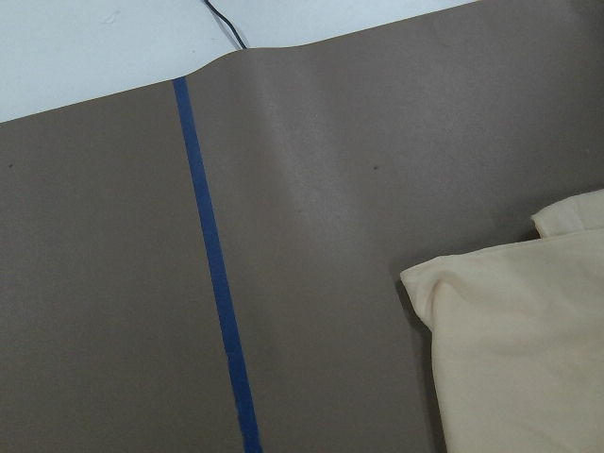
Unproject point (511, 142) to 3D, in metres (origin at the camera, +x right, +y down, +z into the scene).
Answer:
(0.145, -0.060, 0.304)

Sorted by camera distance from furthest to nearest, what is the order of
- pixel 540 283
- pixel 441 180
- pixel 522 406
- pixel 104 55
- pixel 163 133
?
pixel 104 55
pixel 163 133
pixel 441 180
pixel 540 283
pixel 522 406

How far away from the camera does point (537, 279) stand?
26.9 cm

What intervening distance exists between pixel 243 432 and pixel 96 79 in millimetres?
397

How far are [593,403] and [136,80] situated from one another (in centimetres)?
47.7

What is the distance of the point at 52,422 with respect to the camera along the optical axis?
0.261 m

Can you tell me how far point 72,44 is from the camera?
0.486 m

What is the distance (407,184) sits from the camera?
298mm

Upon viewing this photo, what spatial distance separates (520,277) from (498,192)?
59mm

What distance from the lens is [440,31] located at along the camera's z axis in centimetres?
33.9

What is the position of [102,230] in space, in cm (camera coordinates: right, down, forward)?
(-13.7, 0.1, 30.0)

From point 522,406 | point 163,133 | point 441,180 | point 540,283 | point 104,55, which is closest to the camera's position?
point 522,406

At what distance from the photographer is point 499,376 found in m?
0.252

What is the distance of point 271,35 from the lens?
47.5 centimetres

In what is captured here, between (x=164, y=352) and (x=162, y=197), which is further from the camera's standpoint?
(x=162, y=197)

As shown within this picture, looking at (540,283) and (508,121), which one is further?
(508,121)

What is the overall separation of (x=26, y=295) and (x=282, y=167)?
0.622 ft

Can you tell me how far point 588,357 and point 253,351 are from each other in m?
0.196

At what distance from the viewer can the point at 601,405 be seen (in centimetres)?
24.4

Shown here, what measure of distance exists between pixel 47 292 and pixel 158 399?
0.343ft

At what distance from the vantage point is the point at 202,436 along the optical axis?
9.96 inches

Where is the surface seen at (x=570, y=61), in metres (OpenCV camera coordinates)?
(0.198, -0.124, 0.323)

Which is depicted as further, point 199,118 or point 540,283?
point 199,118
